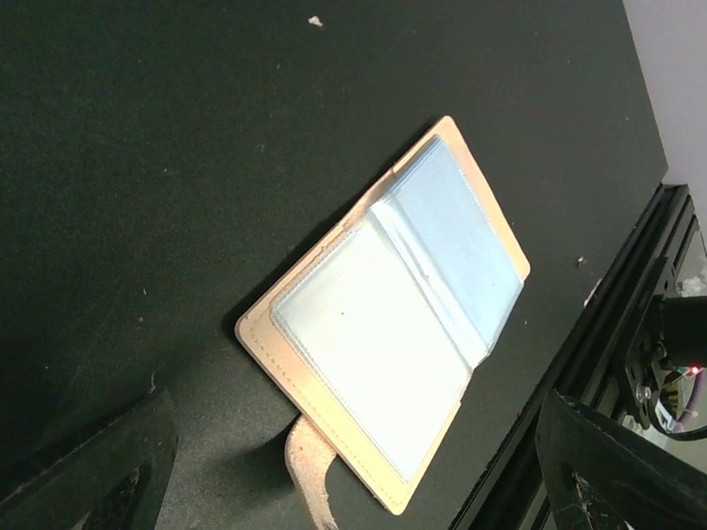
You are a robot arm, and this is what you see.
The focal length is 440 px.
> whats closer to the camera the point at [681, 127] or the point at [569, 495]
Between the point at [681, 127] and the point at [569, 495], the one that comes first in depth is the point at [569, 495].
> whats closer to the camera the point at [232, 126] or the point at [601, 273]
Between the point at [232, 126] and the point at [601, 273], the one that comes first in depth is the point at [232, 126].
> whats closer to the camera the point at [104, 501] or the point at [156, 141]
Between the point at [104, 501] and the point at [156, 141], the one that comes first in depth is the point at [104, 501].
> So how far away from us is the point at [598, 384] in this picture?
From where the picture was taken, the point at [598, 384] is about 31.6 cm away.
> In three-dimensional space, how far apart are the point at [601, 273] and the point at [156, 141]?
A string stretched from the point at [601, 273] to the point at [156, 141] would measure 34.3 cm.
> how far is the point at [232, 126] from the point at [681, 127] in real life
The point at [232, 126] lies at a distance from the point at [681, 127] of about 64.5 cm.
